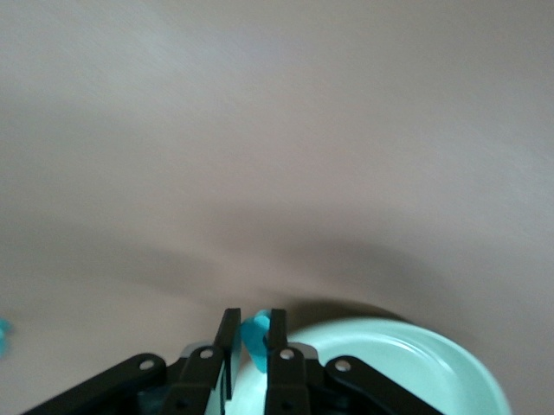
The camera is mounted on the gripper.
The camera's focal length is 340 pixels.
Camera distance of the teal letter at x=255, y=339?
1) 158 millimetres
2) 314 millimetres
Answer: 1
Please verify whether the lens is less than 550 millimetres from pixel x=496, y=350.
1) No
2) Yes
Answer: 2
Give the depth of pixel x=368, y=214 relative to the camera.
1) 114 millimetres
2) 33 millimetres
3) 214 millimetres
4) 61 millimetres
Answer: 3
